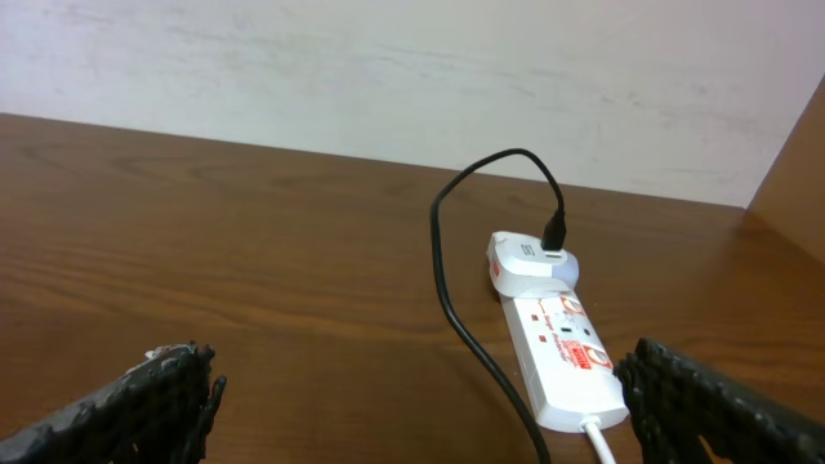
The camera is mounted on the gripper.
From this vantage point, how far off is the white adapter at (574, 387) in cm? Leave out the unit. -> 27.2
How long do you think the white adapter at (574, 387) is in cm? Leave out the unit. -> 15.0
